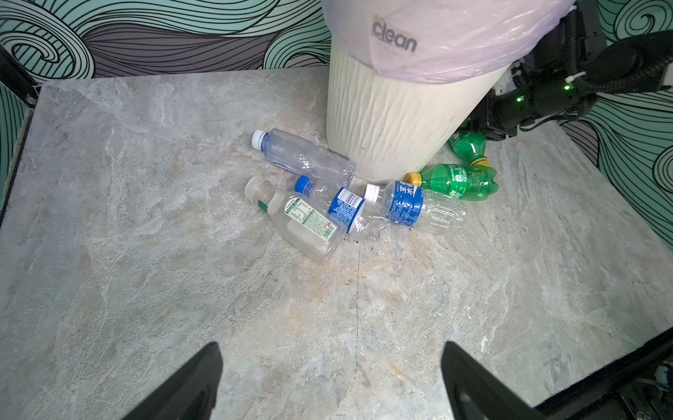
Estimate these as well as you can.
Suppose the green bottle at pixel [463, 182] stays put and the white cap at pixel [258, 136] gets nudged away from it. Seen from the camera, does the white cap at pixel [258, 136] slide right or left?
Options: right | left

left

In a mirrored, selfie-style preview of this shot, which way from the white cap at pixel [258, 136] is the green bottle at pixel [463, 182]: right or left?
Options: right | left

left

